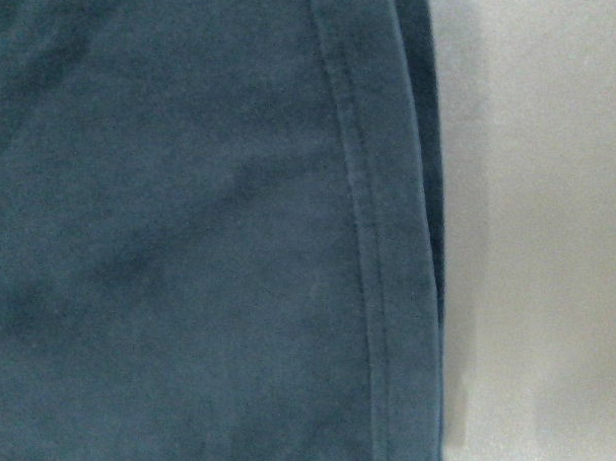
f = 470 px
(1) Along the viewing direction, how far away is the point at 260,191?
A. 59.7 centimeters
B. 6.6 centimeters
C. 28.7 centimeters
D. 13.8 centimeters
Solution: D
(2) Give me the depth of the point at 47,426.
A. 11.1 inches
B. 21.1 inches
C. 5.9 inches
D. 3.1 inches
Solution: C
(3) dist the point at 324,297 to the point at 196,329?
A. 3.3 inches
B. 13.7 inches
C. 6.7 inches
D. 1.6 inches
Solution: D
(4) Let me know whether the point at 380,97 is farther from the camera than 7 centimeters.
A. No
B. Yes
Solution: B
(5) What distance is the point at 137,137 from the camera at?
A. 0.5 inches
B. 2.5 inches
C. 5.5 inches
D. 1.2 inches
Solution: C
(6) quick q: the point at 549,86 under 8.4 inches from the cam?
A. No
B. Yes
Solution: B
